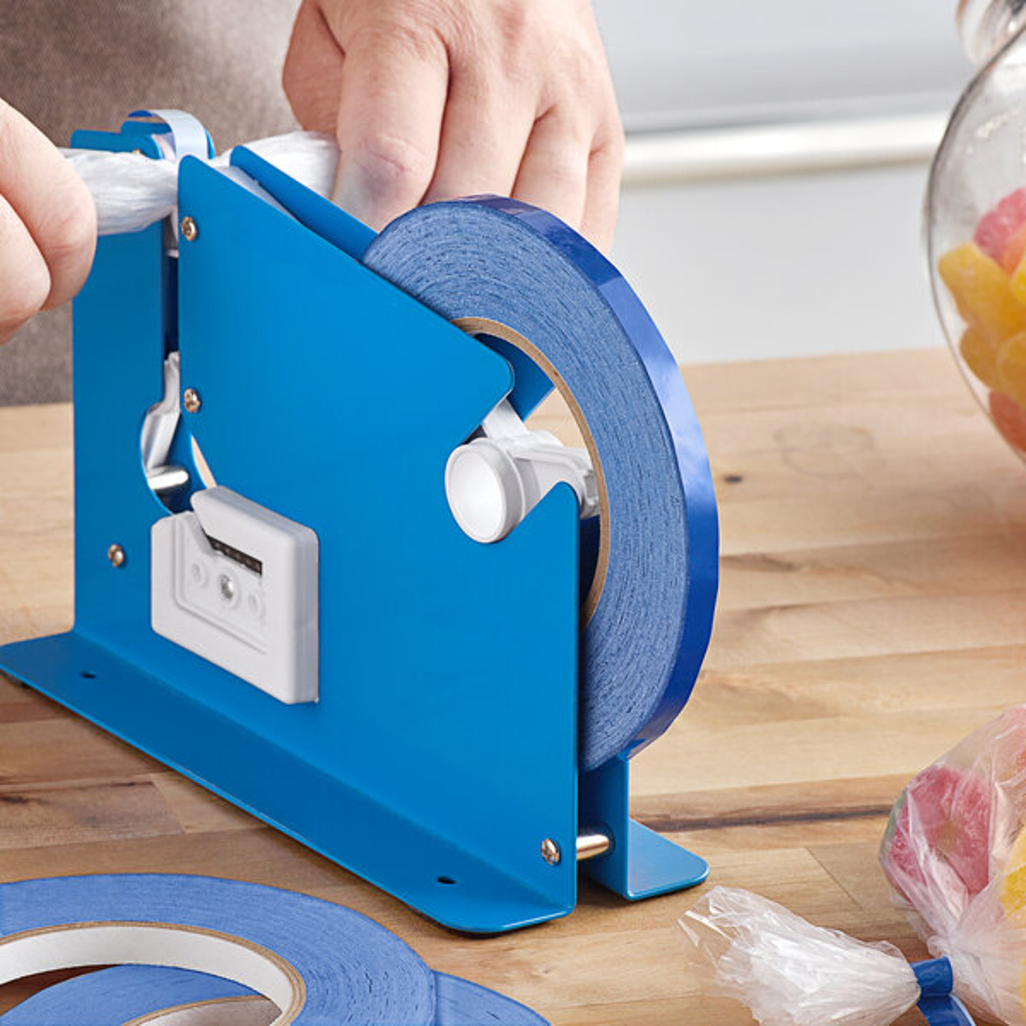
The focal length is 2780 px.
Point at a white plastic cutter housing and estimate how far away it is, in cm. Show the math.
Location: (240, 592)
Endpoints: (188, 513), (312, 700)
Span in pixels = sqrt((312 - 188)^2 + (700 - 513)^2) = 224 px
True span ≈ 5.9 cm
Distance = focal length * true span / span in pixels = 2780 * 5.9 / 224 = 73.2 cm
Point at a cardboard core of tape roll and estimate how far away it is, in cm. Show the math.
Location: (583, 430)
Endpoints: (495, 320), (601, 597)
Span in pixels = sqrt((601 - 495)^2 + (597 - 320)^2) = 297 px
True span ≈ 7.0 cm
Distance = focal length * true span / span in pixels = 2780 * 7.0 / 297 = 65.5 cm
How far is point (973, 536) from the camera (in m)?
0.897
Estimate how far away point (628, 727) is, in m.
0.641
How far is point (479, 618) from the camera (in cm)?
67.2
